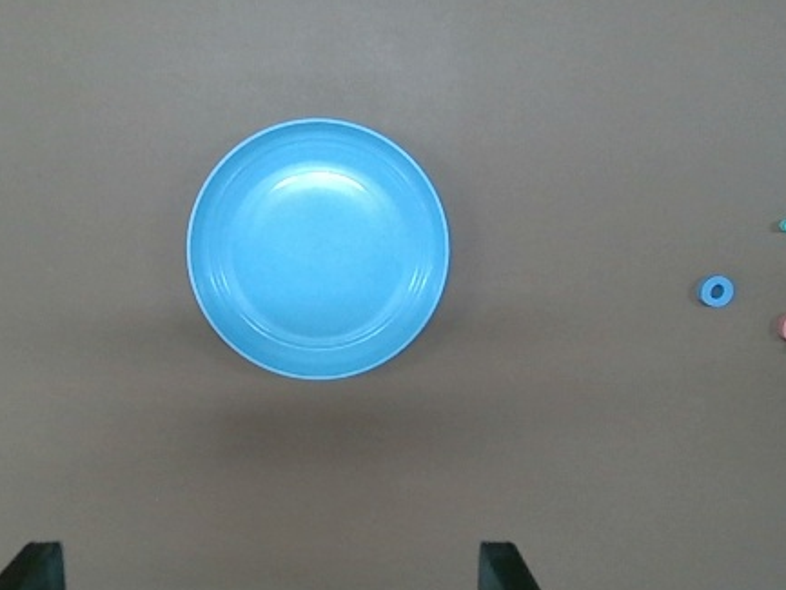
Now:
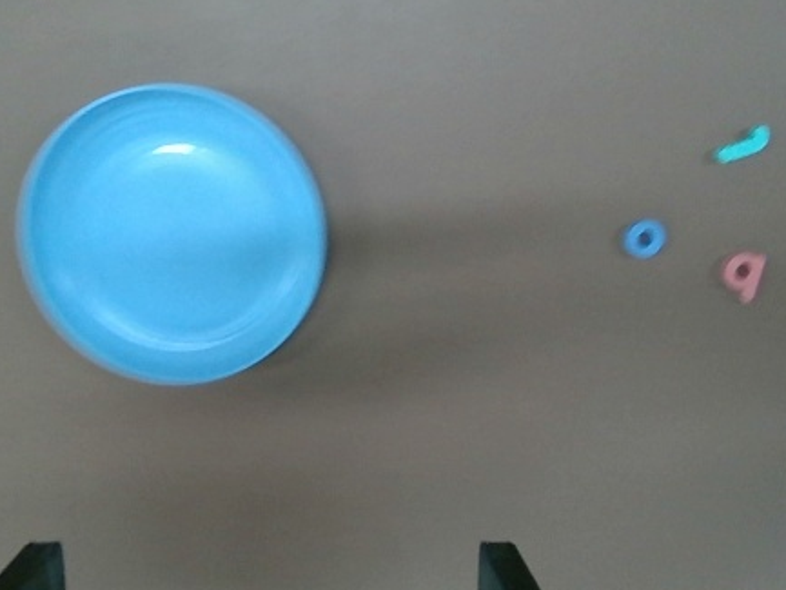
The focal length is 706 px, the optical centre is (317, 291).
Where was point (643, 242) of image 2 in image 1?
[715, 294]
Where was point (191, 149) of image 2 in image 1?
[338, 177]
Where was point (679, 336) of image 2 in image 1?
[739, 380]
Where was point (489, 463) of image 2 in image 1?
[563, 480]
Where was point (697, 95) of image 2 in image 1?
[769, 174]
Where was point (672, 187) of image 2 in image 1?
[742, 250]
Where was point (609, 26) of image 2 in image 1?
[700, 110]
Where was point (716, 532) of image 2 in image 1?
[760, 564]
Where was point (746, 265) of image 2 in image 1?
out of view
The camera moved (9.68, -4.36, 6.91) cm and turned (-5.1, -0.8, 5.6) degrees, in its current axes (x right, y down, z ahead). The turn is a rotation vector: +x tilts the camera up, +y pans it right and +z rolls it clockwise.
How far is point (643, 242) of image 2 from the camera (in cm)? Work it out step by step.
Same point in image 1: (715, 294)
Lens distortion: small
With the camera's turn undone = (715, 294) rotated by (5.1, 0.8, -5.6) degrees = (726, 191)
Parallax in x = 726 − 643 = 83 px
Pixels from centre = 726 − 317 = 409 px
Depth = (focal length × move right − pixels from centre × move ahead) ÷ parallax = (706 × 9.68 − 409 × 6.91) ÷ 83 = (6834.08 − 2826.19) ÷ 83 = 4007.89 ÷ 83 = 48.3 cm
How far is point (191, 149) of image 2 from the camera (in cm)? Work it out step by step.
Same point in image 1: (338, 177)
Lens distortion: small
With the camera's turn undone = (338, 177) rotated by (5.1, 0.8, -5.6) degrees = (334, 109)
Parallax in x = 334 − 191 = 143 px
Pixels from centre = 334 − 317 = 17 px
Depth = (focal length × move right − pixels from centre × move ahead) ÷ parallax = (706 × 9.68 − 17 × 6.91) ÷ 143 = (6834.08 − 117.47) ÷ 143 = 6716.61 ÷ 143 = 47.0 cm
